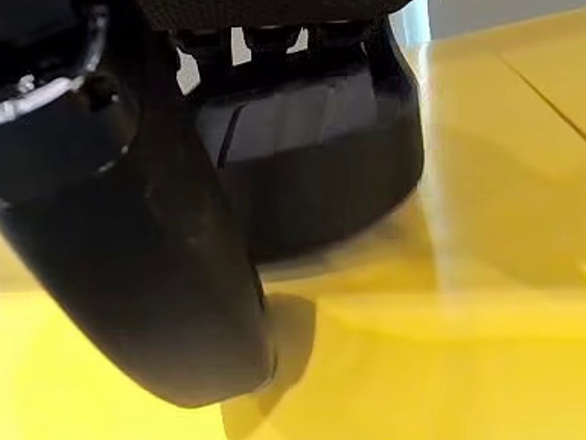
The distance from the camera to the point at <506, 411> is 10 centimetres.
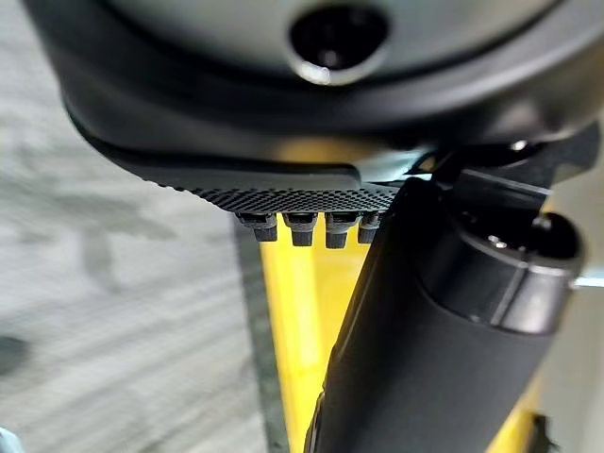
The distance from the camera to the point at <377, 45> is 4 centimetres.
